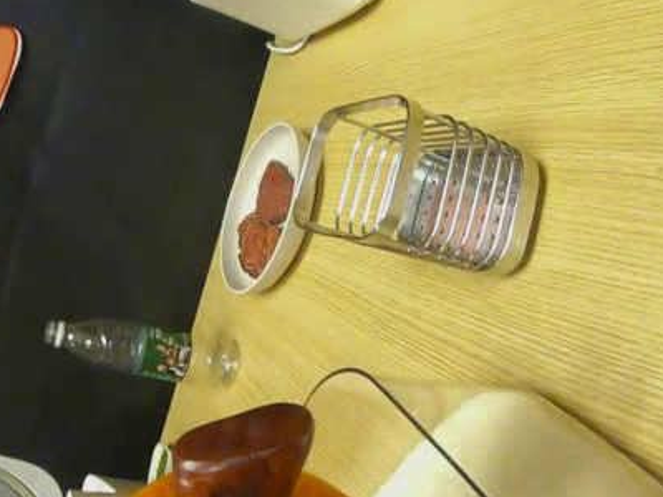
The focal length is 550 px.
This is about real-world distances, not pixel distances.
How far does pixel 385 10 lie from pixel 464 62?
6.39 inches

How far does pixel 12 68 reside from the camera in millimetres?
614

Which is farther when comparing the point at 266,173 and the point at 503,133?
the point at 266,173

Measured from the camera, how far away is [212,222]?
811mm

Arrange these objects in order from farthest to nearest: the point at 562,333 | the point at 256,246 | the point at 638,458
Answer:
the point at 256,246
the point at 562,333
the point at 638,458

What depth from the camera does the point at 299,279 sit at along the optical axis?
0.531 metres

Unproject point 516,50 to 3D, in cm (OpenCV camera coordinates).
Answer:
(13.1, -14.7, 32.1)

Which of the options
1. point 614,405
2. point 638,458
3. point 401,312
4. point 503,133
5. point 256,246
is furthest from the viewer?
point 256,246

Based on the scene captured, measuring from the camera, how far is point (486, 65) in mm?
347

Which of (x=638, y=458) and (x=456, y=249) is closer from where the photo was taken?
(x=638, y=458)

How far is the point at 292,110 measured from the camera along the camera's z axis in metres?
0.651

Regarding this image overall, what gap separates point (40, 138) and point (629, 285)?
0.731 meters

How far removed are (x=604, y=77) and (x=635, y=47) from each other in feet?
0.094

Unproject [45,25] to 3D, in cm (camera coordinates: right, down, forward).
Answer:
(-40.0, -37.1, 62.2)

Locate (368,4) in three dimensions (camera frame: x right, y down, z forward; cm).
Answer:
(5.0, -29.0, 50.6)

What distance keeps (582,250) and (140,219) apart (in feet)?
2.138

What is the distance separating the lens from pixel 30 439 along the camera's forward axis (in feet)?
2.395

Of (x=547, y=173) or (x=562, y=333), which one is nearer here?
(x=562, y=333)

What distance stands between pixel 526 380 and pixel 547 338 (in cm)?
2.8

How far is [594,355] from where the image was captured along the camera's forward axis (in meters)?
0.236

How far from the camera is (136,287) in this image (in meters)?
0.773

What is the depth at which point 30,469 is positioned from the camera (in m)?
0.451

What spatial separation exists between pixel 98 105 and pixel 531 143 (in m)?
0.621
